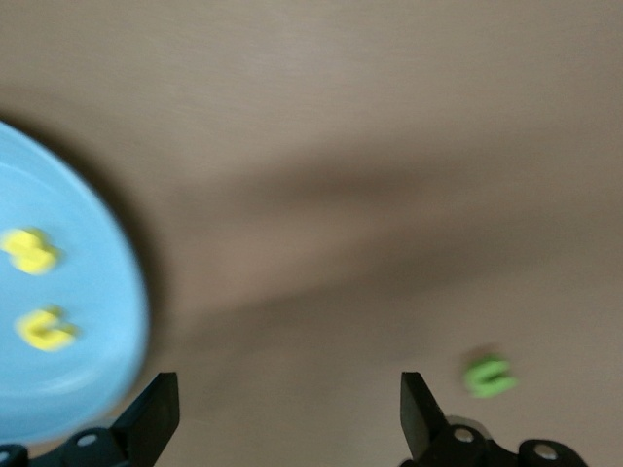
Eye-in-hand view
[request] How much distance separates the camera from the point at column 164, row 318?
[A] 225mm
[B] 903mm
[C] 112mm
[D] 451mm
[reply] A
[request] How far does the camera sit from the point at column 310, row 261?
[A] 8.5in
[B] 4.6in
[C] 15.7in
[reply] A
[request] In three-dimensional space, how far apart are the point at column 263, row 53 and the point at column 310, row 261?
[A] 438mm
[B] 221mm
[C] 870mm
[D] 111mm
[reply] D
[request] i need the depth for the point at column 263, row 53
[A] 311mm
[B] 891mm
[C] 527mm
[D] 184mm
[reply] D
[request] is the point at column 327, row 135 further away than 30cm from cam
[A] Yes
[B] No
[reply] B
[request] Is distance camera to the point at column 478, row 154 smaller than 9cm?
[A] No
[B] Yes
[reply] A
